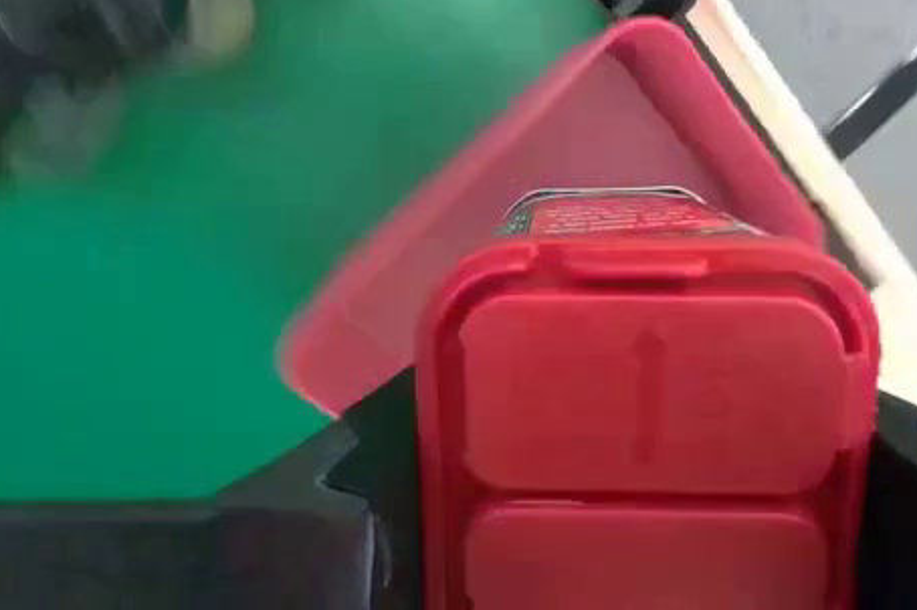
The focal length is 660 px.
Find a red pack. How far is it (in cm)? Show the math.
Position in the image: (649, 344)
Endpoints: (419, 398), (873, 398)
Size in the image = 873 − 419 = 454 px
Physical size ≈ 4.8 cm
Depth = focal length × physical size ÷ size in the image = 660 × 4.8 ÷ 454 = 7.0 cm
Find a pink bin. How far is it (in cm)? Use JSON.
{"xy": [627, 122], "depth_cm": 29.5}
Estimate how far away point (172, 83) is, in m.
0.259
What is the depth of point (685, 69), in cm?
24.5
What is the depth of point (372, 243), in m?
0.292
